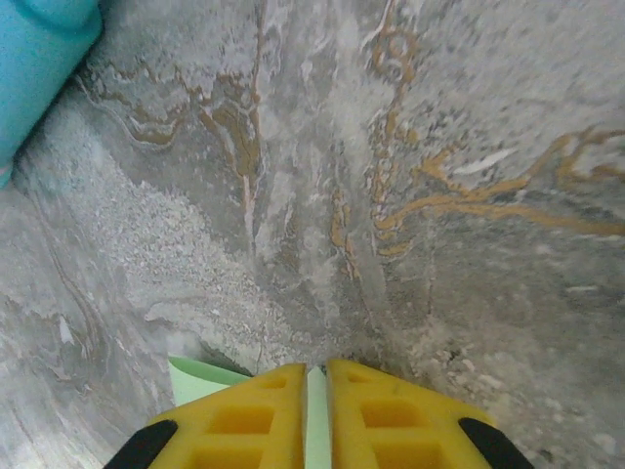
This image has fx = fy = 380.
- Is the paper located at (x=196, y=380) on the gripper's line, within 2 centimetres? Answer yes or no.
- No.
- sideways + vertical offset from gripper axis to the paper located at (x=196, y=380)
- Left 4.0 centimetres, down 2.7 centimetres.
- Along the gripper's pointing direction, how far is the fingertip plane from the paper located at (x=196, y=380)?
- Approx. 2.5 centimetres.
